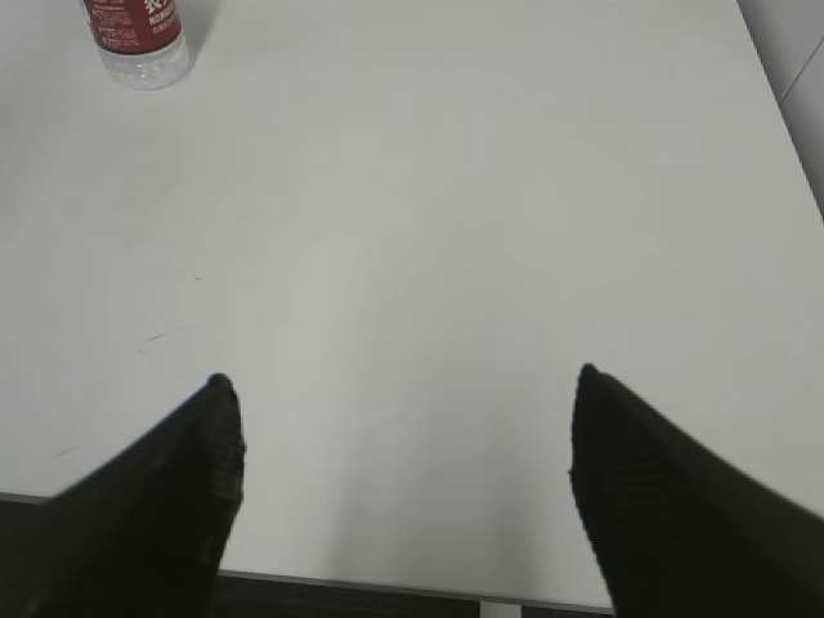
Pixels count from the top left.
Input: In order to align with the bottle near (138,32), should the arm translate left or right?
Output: I'm going with left.
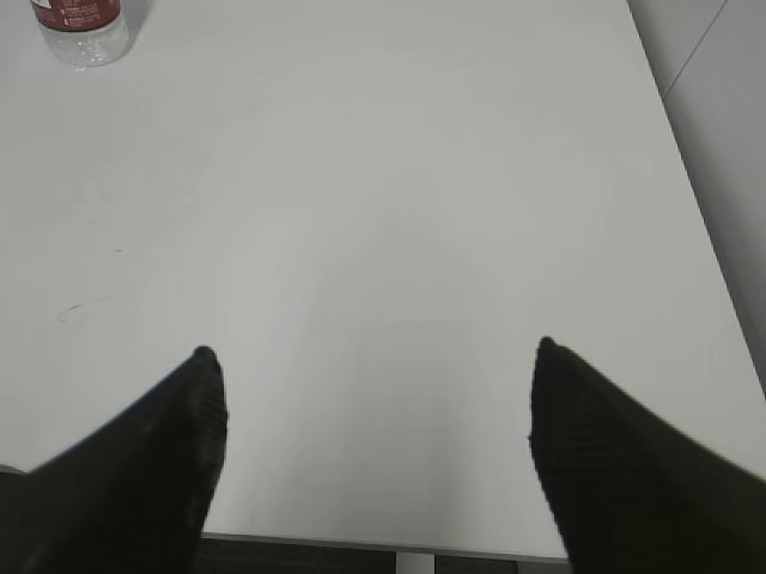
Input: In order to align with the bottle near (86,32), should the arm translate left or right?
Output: I'm going with left.
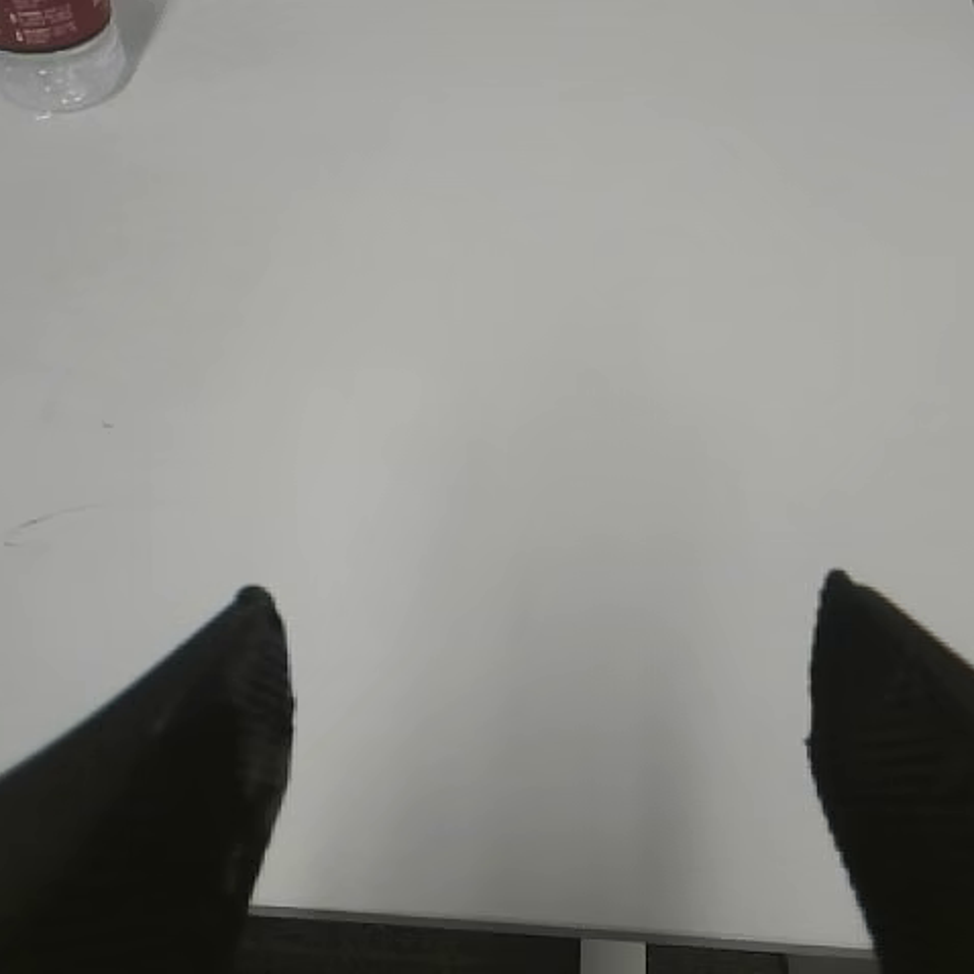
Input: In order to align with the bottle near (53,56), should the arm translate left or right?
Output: I'm going with left.
